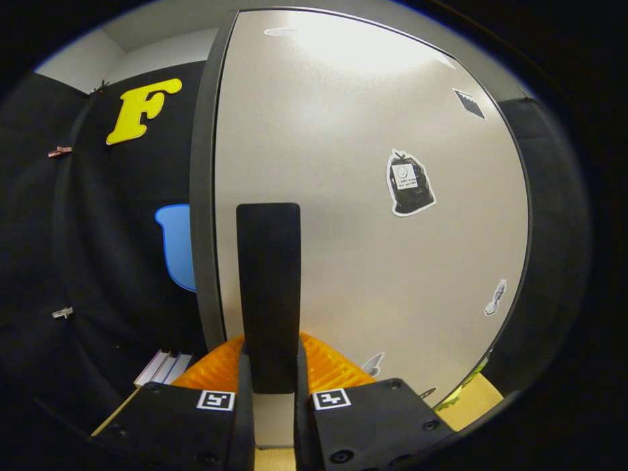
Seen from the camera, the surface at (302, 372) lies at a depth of 3.4 inches.
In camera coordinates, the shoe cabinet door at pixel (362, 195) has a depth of 5.5 inches.
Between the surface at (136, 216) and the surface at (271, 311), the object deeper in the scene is the surface at (136, 216).
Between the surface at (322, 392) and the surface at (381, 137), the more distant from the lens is the surface at (381, 137).
